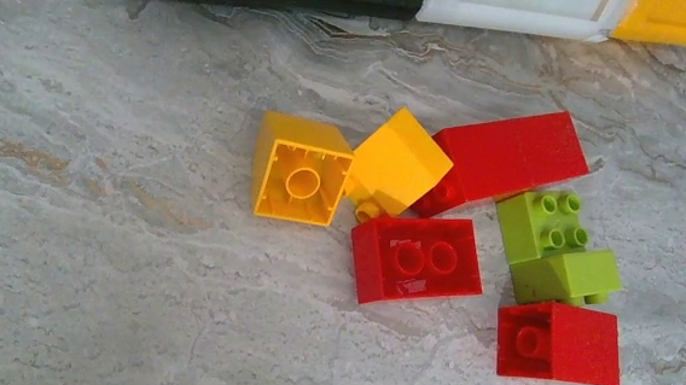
**Question:** On the image's horizontal axis, does the green brick @ column 539, row 221 fall left or right of the yellow lego @ column 303, row 157?
**Answer:** Right.

**Question:** Vertically in the image, from the green brick @ column 539, row 221 to the yellow lego @ column 303, row 157: up or down?
**Answer:** Up.

**Question:** Compared with 0.7 inches, is the yellow lego @ column 303, row 157 narrower?
**Answer:** No.

